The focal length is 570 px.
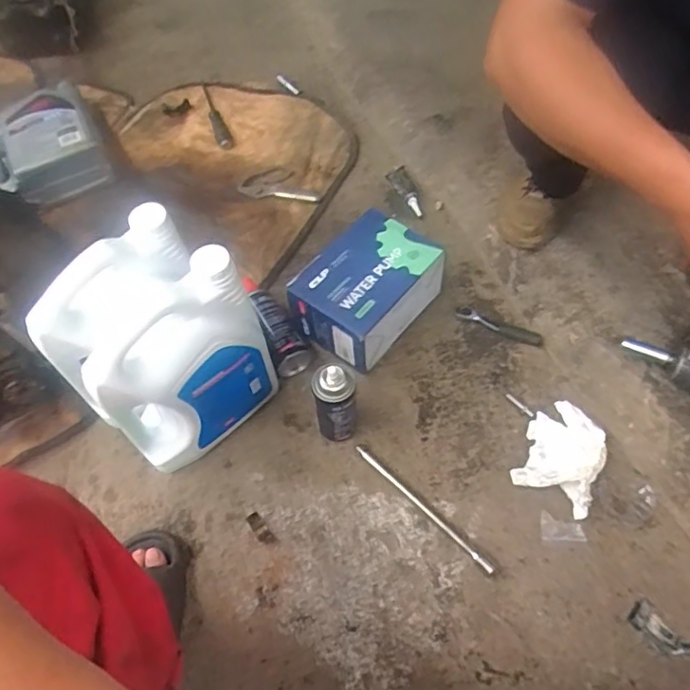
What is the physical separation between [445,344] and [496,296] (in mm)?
132

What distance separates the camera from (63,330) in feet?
2.39

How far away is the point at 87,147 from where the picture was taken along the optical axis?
3.816 feet

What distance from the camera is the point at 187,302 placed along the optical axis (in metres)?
0.69

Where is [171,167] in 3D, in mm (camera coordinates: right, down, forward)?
(-372, -380, 1223)

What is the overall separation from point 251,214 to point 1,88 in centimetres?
105.0

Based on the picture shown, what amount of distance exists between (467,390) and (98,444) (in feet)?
1.94

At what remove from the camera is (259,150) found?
119.0 cm

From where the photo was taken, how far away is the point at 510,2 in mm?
556

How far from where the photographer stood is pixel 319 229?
42.84 inches

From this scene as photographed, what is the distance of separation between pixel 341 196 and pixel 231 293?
489 millimetres

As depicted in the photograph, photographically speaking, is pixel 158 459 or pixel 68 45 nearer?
pixel 158 459

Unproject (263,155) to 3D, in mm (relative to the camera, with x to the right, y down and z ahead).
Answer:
(-168, -392, 1184)

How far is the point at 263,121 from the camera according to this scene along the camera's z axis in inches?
47.04

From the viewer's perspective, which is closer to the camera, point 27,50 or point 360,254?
point 360,254

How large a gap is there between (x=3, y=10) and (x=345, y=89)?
108.5 cm

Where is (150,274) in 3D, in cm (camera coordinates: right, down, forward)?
(-25.5, -9.2, 74.6)

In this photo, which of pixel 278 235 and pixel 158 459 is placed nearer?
pixel 158 459

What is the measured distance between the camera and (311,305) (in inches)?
33.51

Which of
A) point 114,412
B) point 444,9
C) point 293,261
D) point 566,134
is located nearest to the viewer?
point 566,134

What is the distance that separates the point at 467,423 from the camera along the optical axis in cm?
87.0

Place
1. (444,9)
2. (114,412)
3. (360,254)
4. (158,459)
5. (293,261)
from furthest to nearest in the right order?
(444,9) → (293,261) → (360,254) → (158,459) → (114,412)

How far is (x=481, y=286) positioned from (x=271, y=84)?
679mm
